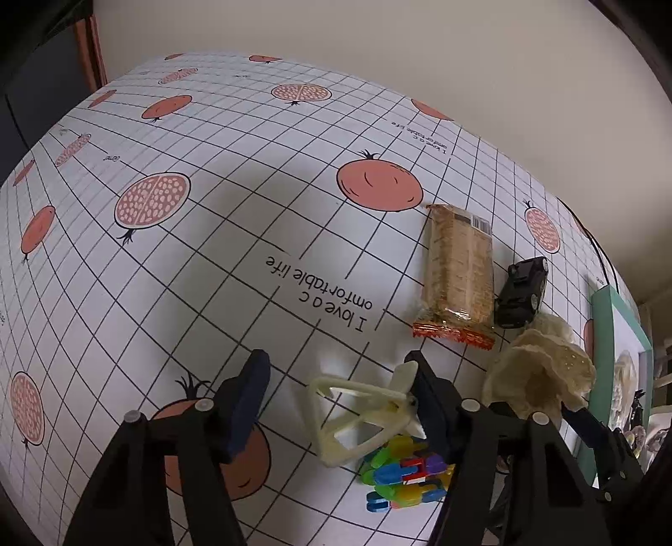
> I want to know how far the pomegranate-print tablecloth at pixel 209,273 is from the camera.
Measured from the camera, the pomegranate-print tablecloth at pixel 209,273 is 13.9 centimeters away.
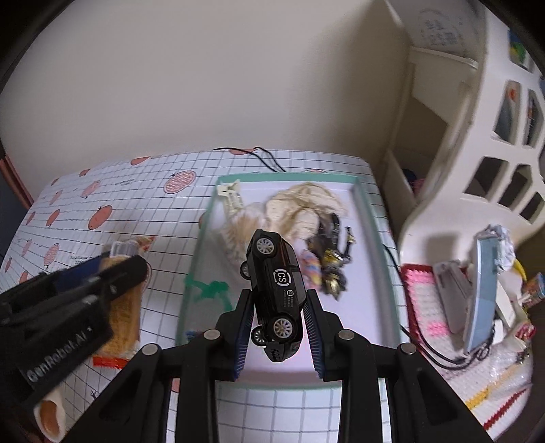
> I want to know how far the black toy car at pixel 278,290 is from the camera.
Measured from the camera, the black toy car at pixel 278,290 is 10.3 centimeters away.
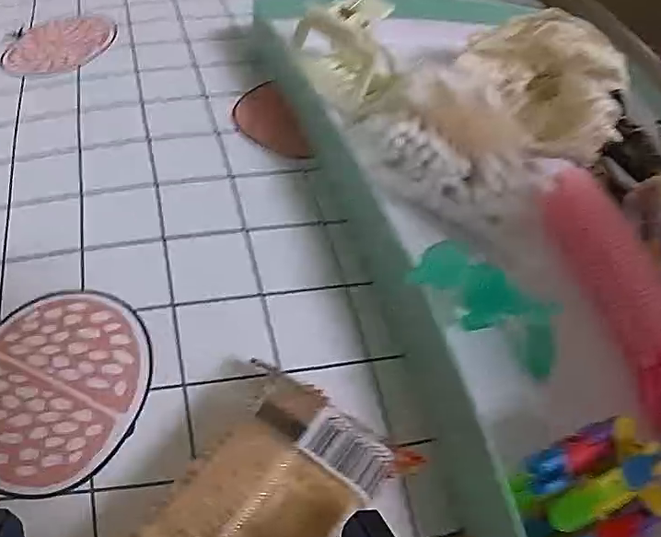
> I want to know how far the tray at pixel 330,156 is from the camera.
Measured from the camera, the tray at pixel 330,156 is 21.3 centimeters away.
